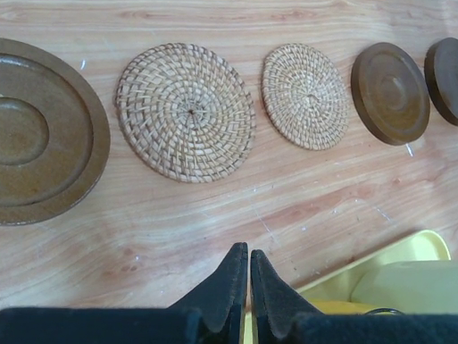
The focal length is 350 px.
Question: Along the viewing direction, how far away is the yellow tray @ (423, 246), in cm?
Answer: 36 cm

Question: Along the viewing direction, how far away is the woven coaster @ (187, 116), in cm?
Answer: 26 cm

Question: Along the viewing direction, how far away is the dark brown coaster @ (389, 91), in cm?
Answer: 36 cm

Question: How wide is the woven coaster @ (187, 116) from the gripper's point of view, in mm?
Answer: 105 mm

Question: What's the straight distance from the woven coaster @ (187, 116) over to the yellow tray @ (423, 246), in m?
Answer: 0.27 m

